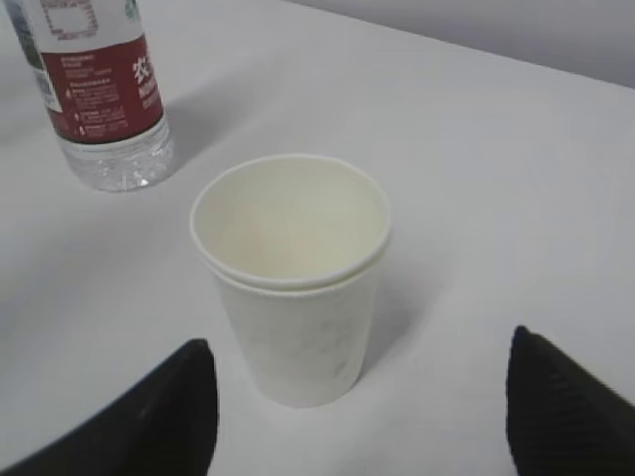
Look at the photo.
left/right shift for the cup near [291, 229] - Left 1 inch
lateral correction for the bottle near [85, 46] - Left
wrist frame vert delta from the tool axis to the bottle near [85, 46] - Up 2 inches
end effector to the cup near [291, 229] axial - 5 inches
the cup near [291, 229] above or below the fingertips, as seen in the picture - Above
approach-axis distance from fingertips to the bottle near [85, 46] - 9 inches
